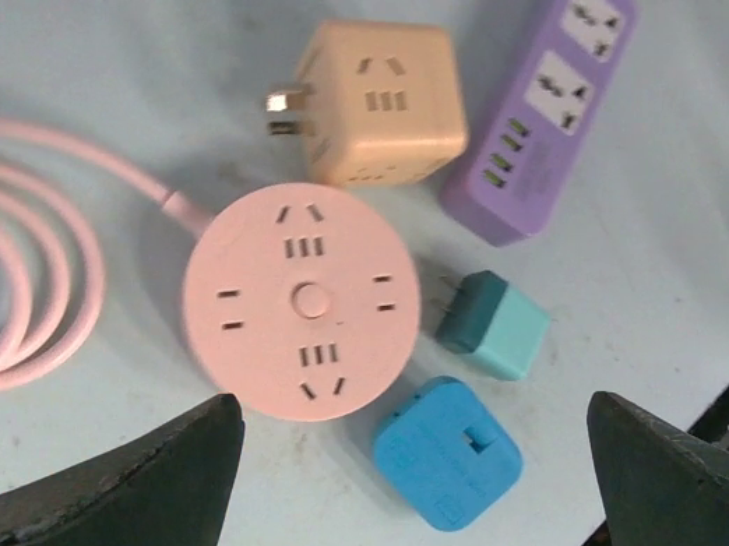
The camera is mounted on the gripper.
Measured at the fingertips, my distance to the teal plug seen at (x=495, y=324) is 5.8 in.
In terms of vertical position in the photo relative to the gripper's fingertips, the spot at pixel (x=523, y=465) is further down.
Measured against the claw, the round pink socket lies left.
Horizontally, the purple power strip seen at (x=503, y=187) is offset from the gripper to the right.
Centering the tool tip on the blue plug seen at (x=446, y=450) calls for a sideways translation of 0.5 in to the right.
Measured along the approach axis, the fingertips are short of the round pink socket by 3.7 in.
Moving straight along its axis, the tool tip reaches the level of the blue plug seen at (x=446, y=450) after 2.2 in.
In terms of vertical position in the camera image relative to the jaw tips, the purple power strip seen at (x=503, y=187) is further up.
